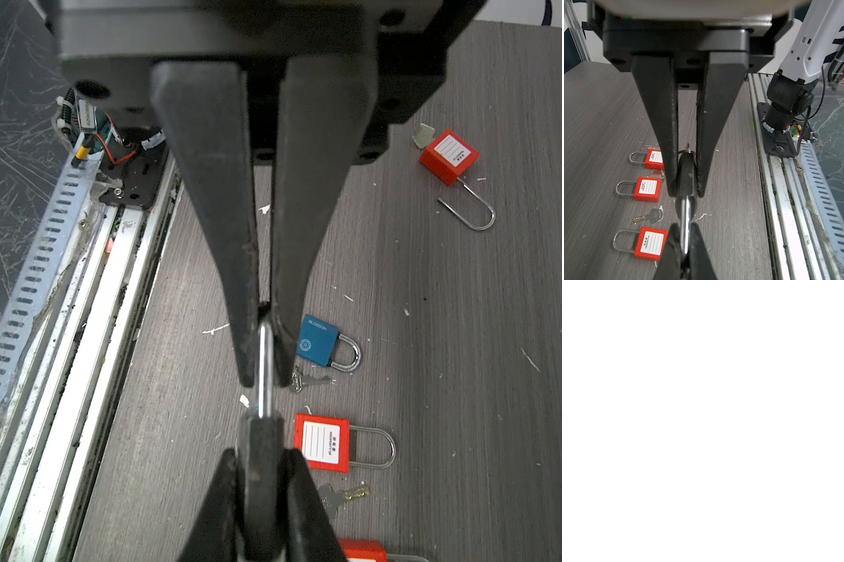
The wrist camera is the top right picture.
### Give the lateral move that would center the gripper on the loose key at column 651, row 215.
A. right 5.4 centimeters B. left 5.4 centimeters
B

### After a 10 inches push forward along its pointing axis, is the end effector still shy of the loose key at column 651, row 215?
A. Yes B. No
B

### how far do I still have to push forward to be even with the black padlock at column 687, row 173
1.5 centimeters

